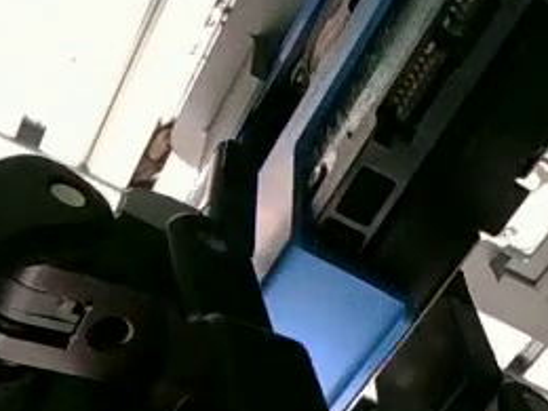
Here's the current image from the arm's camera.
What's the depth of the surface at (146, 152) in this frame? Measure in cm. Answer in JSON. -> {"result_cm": 28.2}
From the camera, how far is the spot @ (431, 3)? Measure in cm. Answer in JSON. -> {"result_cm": 11.7}
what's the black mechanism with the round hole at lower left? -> part of the gripper
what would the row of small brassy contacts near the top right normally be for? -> making electrical connections
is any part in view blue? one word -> yes
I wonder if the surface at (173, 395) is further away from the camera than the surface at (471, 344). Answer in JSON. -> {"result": false}
